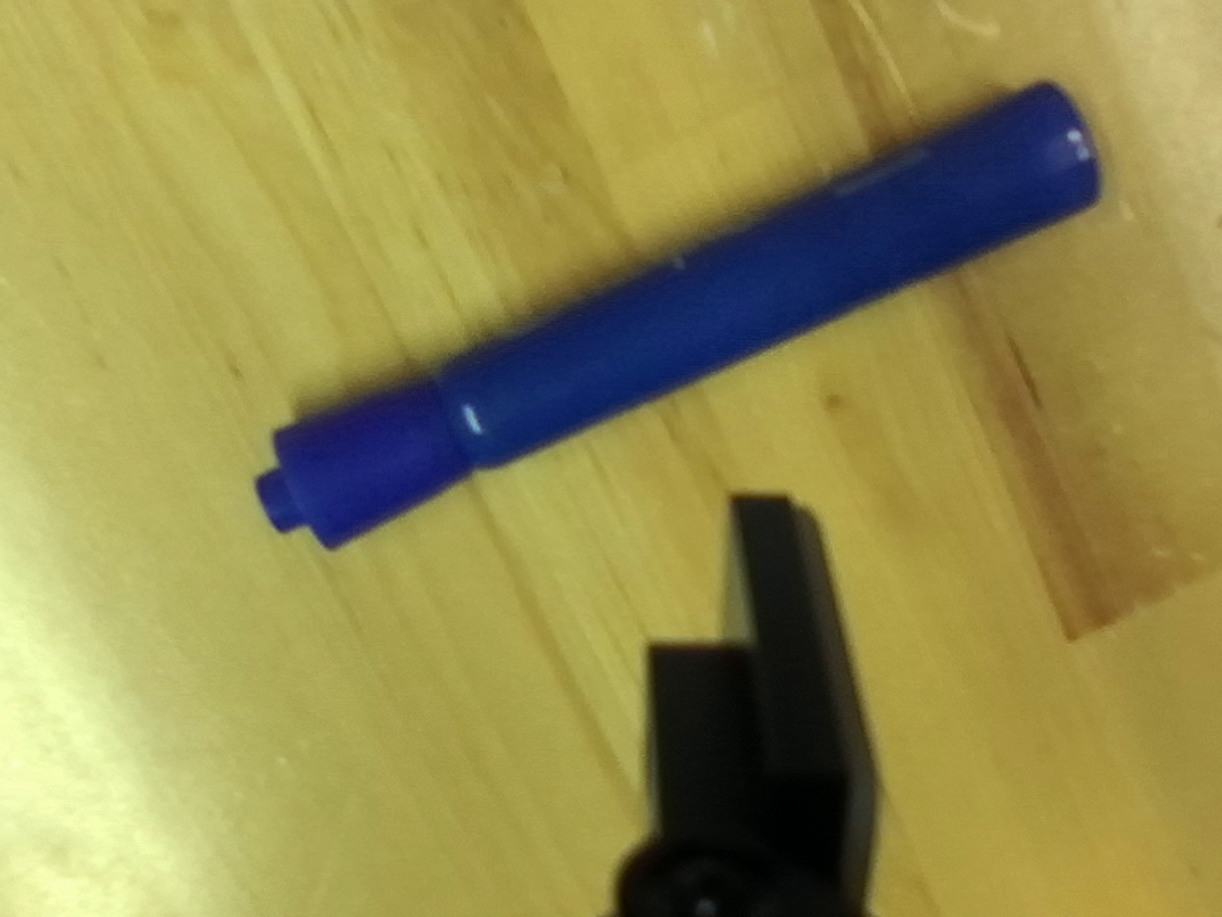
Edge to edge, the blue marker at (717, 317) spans 1.6 cm.
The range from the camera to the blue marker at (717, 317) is 22.3 cm.
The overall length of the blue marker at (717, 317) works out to 11.9 cm.
